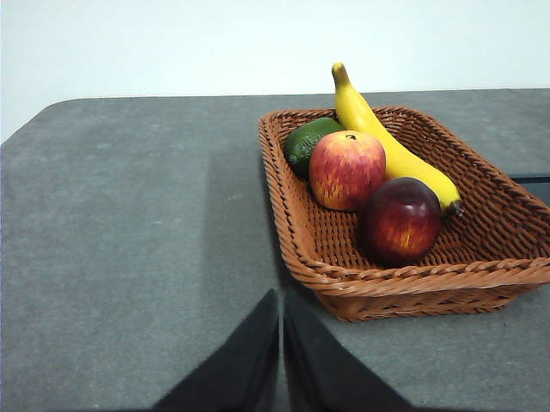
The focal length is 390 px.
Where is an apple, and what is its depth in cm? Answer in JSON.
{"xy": [348, 158], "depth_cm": 33.2}
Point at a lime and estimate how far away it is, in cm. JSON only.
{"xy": [302, 139], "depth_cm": 39.9}
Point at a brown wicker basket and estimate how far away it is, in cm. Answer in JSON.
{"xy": [504, 266], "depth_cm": 22.7}
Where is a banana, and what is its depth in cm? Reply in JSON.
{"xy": [356, 115], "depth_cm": 41.3}
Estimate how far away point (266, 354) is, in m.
0.092
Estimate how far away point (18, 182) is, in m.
0.427
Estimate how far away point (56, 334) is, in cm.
25.7
